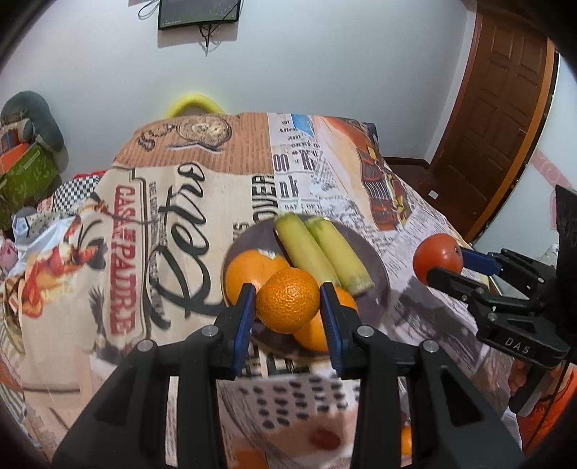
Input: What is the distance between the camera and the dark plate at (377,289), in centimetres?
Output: 24.5
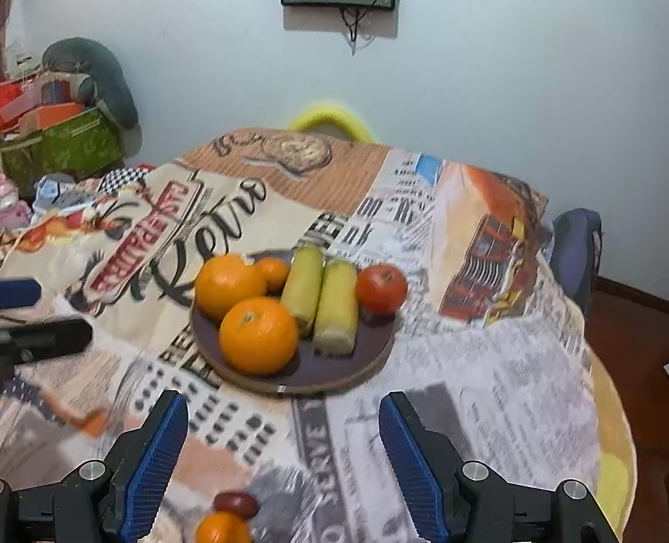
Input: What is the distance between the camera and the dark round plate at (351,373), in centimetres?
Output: 29.0
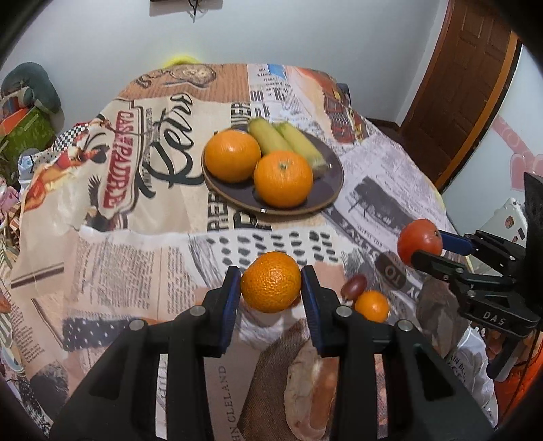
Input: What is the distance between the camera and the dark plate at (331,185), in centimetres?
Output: 26.7
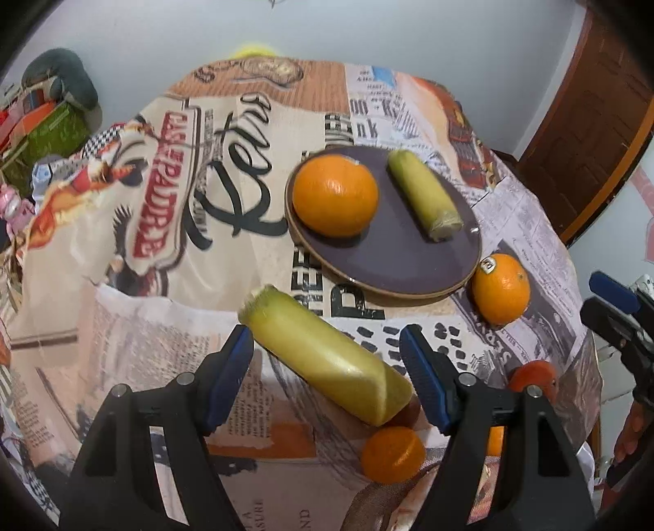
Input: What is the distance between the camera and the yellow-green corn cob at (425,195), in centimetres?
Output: 21.8
